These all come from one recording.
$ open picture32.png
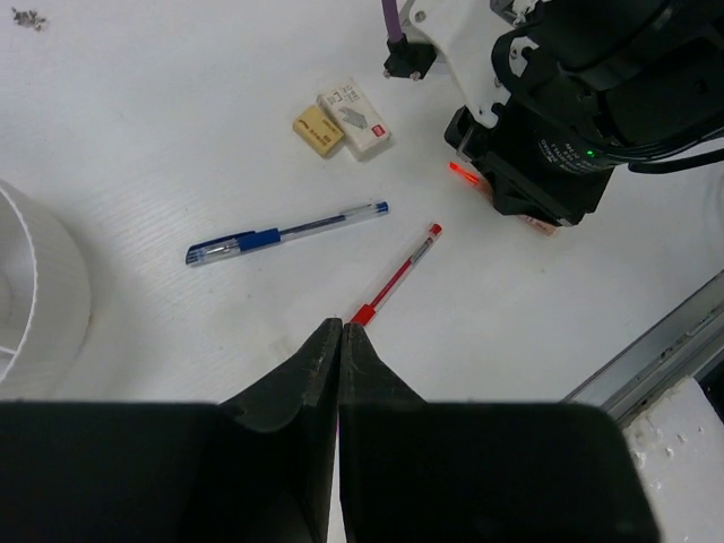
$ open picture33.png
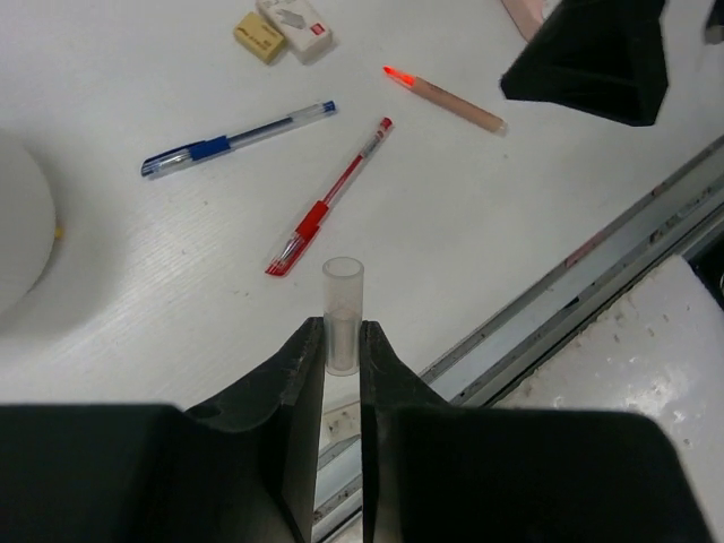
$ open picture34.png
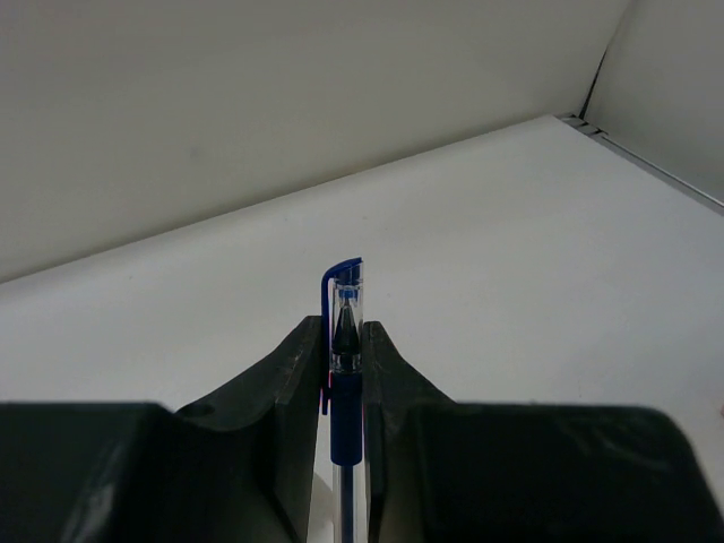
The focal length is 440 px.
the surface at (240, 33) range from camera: 44.3 cm
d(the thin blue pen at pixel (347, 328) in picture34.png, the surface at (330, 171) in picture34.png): 52.7 cm
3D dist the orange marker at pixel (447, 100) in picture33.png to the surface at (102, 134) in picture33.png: 25.8 cm
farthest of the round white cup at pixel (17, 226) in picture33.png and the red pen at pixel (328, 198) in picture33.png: the red pen
